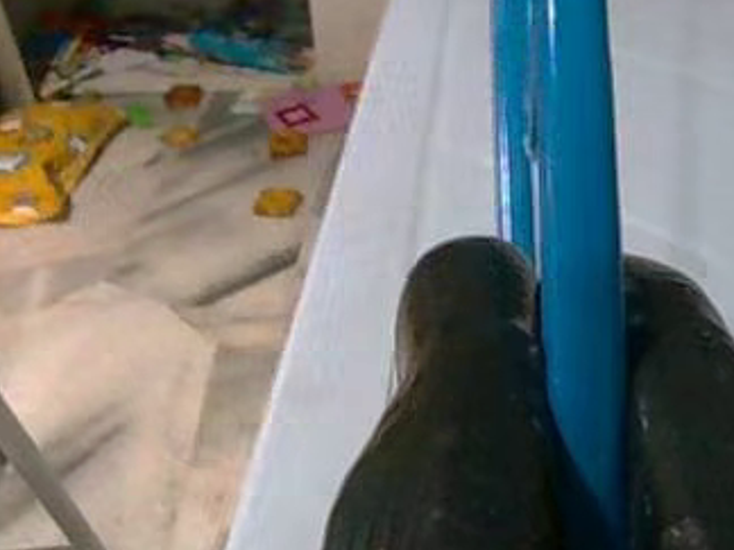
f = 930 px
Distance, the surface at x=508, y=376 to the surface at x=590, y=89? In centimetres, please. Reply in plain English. My estimate is 2.5cm.
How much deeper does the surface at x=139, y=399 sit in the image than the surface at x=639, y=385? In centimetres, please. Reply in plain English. The surface at x=139, y=399 is 122.9cm farther back.
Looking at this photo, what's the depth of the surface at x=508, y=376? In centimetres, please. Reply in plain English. 7.0cm from the camera.
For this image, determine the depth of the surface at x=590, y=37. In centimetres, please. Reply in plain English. 7.5cm.
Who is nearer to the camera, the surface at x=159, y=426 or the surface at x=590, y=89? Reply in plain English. the surface at x=590, y=89
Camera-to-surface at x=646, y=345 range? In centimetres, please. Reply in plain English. 7.2cm, roughly.
